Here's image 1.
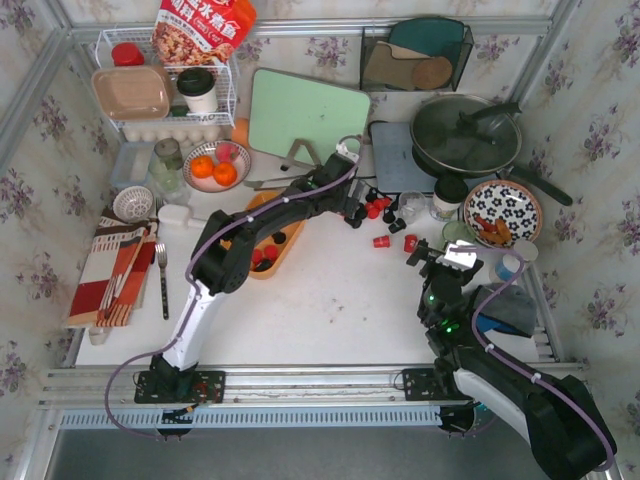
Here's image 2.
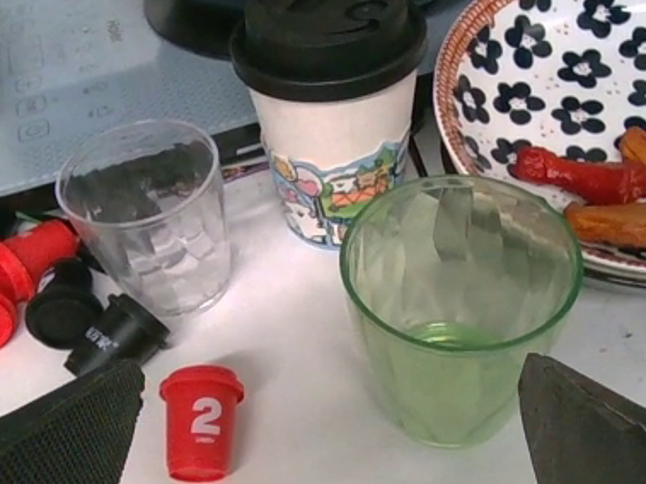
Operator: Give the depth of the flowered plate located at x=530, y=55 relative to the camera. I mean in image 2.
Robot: 15.0 inches
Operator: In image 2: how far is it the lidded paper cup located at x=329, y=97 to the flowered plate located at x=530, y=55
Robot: 6.1 inches
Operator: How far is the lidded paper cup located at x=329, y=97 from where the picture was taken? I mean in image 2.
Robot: 11.2 inches
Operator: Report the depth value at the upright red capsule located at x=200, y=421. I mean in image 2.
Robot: 10.6 inches
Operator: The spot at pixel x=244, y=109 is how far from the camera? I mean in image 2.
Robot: 15.0 inches
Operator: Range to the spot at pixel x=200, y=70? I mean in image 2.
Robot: 16.1 inches
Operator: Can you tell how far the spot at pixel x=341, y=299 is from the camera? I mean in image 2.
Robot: 13.5 inches
